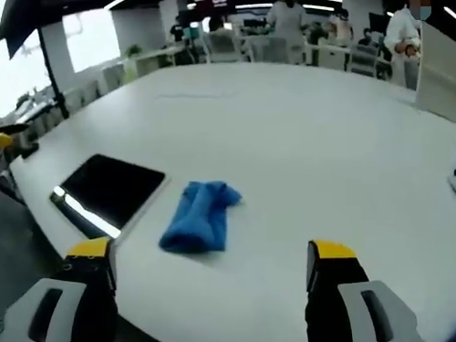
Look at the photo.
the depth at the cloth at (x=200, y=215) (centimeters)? ~19.3 centimeters
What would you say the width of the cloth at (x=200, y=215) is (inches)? ~2.5 inches
